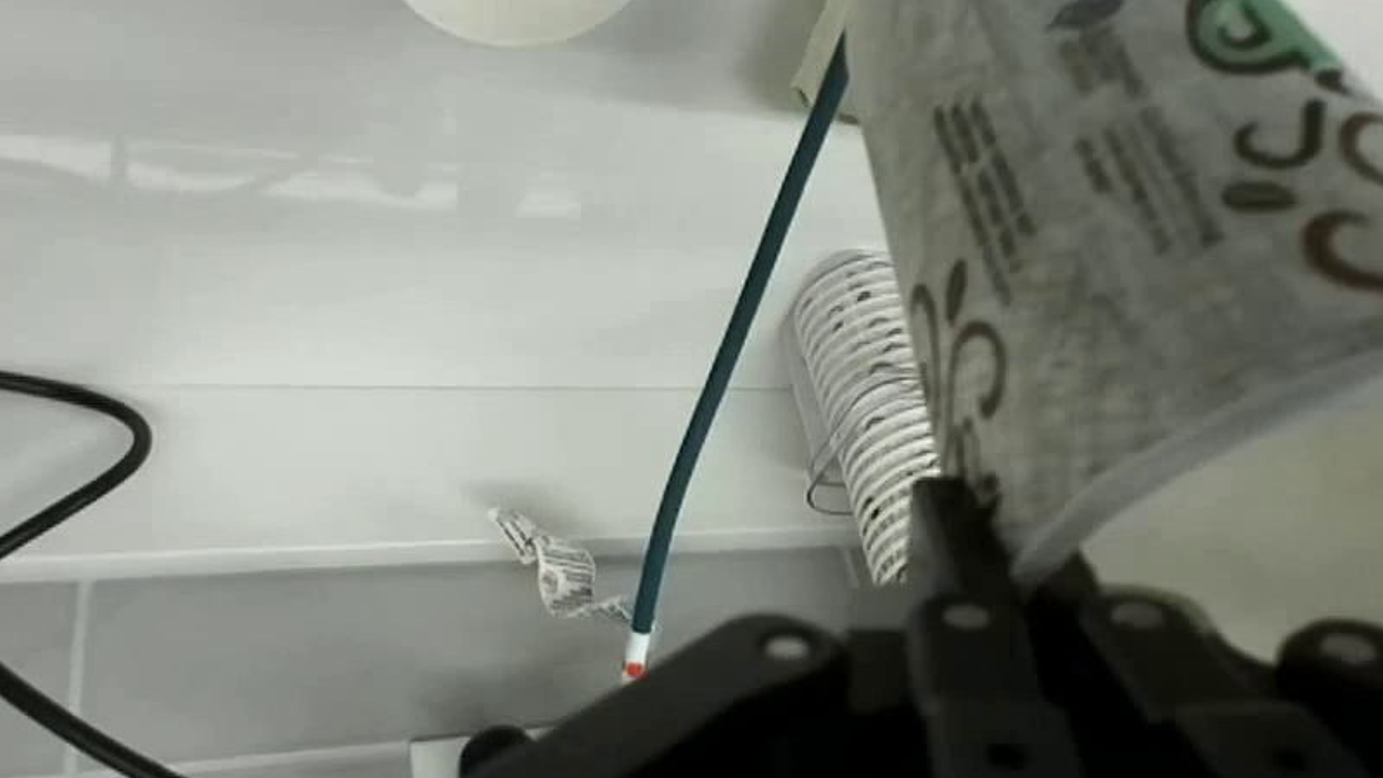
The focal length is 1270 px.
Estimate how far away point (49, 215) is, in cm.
55.4
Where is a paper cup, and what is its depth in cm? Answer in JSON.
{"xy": [1281, 401], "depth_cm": 12.8}
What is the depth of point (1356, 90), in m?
0.160
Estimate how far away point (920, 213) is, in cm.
18.4
